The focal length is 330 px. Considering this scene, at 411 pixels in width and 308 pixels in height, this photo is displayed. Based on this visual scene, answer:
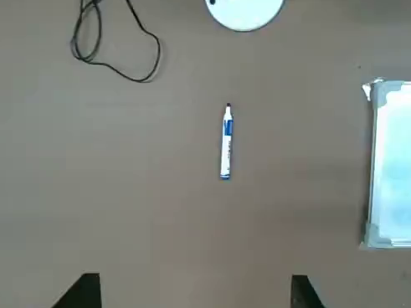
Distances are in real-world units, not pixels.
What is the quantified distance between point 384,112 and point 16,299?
79.7 cm

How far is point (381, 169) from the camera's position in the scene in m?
0.56

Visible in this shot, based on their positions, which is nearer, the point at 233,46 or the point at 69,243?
the point at 233,46

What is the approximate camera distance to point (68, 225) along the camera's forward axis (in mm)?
634

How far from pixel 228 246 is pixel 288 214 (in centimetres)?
13.0

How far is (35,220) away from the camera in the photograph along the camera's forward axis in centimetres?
63.9

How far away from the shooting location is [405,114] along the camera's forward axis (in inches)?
21.90

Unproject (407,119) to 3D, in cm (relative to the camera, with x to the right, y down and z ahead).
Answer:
(35.1, -5.9, 55.7)

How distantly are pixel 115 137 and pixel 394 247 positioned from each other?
21.66 inches

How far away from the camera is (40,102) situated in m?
0.62

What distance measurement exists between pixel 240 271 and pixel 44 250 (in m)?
0.39

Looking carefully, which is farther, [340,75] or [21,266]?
[21,266]

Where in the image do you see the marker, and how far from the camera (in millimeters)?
(226, 142), 590 millimeters

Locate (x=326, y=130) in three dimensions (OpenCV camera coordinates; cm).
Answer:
(21.7, -4.1, 57.8)

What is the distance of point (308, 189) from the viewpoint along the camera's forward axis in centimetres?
58.8

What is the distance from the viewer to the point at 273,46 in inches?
22.76

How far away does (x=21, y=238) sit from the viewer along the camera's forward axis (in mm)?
644
